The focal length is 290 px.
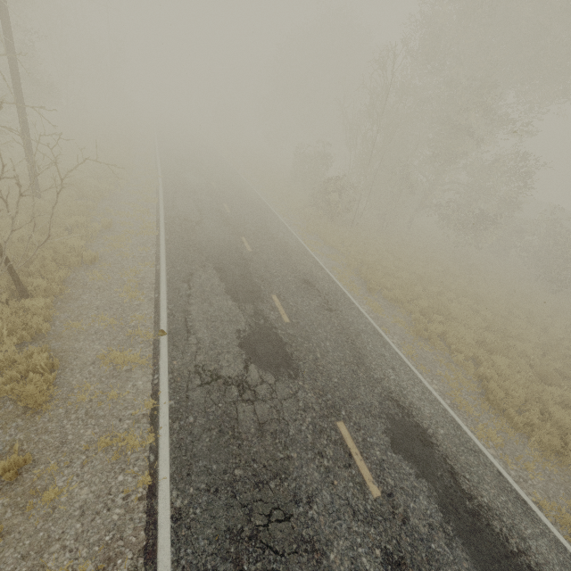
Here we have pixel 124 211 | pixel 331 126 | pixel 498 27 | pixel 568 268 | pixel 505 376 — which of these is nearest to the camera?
pixel 505 376

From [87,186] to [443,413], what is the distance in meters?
18.5

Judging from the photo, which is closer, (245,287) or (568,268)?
(245,287)

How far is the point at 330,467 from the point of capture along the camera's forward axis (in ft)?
18.1

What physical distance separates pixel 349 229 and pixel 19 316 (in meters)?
18.9

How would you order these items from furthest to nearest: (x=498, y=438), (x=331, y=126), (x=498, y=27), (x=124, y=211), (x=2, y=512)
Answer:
1. (x=331, y=126)
2. (x=498, y=27)
3. (x=124, y=211)
4. (x=498, y=438)
5. (x=2, y=512)

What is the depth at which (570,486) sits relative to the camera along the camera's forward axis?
6.98 m

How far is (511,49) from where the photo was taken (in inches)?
710

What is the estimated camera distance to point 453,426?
24.3 feet

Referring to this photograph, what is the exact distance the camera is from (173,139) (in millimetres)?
33906

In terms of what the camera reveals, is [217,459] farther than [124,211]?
No

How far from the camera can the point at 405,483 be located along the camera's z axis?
5.65 metres

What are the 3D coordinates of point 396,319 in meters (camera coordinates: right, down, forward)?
(4.49, 1.39, 11.53)

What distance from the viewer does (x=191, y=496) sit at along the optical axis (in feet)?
15.1

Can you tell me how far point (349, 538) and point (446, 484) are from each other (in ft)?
8.55

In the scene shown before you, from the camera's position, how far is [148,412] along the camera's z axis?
5.66m

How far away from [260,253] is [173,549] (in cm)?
1033

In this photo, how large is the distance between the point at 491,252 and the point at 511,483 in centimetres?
2607

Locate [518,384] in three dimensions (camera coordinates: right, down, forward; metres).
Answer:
(8.13, 3.43, 9.95)

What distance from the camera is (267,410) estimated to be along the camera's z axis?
6227mm

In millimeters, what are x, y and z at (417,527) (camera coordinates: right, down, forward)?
(2312, 4255, 5016)

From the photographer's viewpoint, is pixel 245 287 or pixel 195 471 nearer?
pixel 195 471
